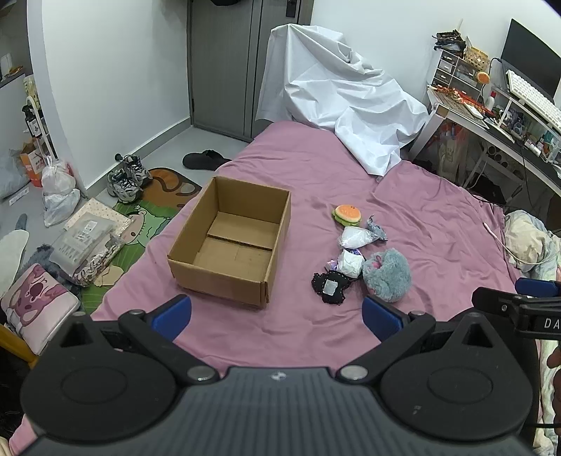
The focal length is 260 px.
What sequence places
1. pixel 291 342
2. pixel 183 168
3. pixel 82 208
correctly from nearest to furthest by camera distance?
pixel 291 342 < pixel 82 208 < pixel 183 168

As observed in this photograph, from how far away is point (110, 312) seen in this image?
36.0 centimetres

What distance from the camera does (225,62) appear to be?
1259 millimetres

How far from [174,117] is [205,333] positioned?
1.558 metres

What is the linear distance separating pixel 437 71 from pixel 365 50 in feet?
1.144

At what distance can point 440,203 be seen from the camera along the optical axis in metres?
0.628

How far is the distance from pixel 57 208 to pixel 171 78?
99.7cm

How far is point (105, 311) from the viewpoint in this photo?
1.178ft

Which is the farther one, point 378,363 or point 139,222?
point 139,222

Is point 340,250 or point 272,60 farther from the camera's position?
point 272,60

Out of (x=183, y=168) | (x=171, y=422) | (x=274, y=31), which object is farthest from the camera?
(x=183, y=168)

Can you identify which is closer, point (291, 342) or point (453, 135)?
point (291, 342)

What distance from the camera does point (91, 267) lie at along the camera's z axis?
827 mm

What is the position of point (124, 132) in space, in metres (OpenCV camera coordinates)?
(-0.846, -0.560, 1.183)

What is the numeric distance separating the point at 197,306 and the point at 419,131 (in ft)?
2.876

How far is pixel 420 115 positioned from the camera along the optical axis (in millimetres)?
746

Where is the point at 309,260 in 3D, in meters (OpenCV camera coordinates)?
(0.059, 0.049, 0.483)

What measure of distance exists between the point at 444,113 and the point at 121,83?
4.655 feet

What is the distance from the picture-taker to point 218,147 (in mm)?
1506

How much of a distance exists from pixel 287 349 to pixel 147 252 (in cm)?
31.3

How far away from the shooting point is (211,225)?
508mm

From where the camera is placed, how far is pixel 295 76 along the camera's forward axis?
2.558 ft

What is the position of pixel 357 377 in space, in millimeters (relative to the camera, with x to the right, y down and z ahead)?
(20, 37, 57)
